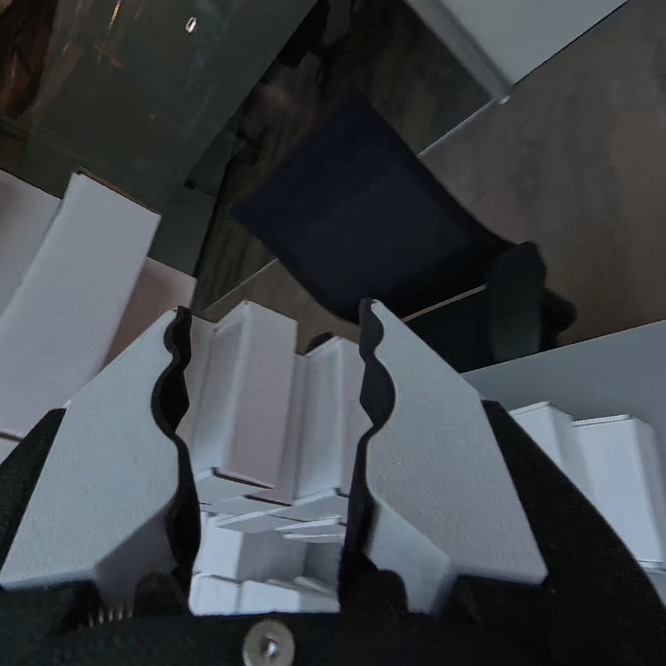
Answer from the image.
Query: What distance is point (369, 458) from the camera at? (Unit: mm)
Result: 80
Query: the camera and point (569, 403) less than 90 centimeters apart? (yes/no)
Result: yes
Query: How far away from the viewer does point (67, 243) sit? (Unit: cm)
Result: 22.3
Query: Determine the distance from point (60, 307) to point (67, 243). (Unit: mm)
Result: 38
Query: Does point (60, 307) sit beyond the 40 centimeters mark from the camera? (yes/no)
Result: no
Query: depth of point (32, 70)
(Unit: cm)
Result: 420.2
